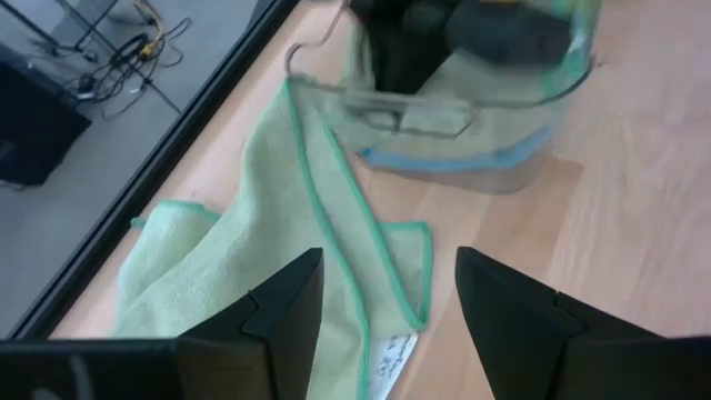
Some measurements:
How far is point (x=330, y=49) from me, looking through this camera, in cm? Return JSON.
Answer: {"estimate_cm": 37.4}
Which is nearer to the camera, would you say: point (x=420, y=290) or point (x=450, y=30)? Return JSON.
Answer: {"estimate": "point (x=450, y=30)"}
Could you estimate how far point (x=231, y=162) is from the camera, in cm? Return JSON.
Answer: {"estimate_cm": 34.5}
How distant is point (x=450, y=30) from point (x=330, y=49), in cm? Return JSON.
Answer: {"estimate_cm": 23.1}
